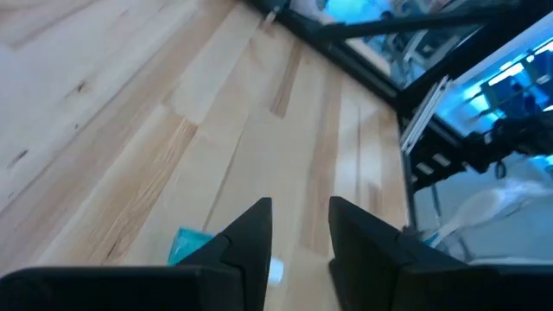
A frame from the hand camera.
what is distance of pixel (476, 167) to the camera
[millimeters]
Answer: Around 641 millimeters
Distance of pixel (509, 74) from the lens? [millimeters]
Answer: Around 3864 millimeters
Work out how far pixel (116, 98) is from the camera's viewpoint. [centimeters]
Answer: Around 25.3 centimeters
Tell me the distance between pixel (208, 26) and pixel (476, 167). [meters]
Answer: Around 0.644 meters
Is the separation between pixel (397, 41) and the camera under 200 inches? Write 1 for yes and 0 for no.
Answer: 1
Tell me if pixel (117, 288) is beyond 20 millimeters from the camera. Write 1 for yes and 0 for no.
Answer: 1
